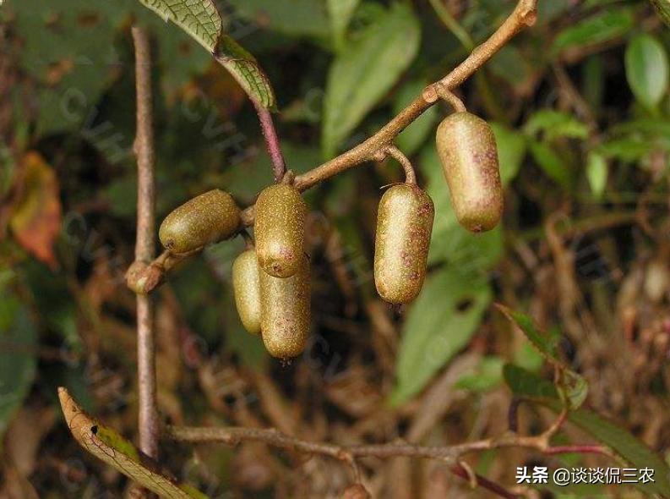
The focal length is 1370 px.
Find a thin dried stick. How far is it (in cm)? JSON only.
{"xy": [146, 247], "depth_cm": 42.7}
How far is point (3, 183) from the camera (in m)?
0.638
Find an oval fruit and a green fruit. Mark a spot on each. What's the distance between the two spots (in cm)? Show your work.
Oval fruit: at (402, 242), depth ~ 35.5 cm
Green fruit: at (471, 170), depth ~ 34.6 cm
Difference across the image ~ 2.5 cm
Depth difference = 35.5 - 34.6 = 0.9 cm
Total distance = sqrt(difference across the image**2 + depth difference**2) = sqrt(2.5**2 + 0.9**2) = 2.7 cm
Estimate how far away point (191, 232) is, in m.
0.380
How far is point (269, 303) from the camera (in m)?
0.373
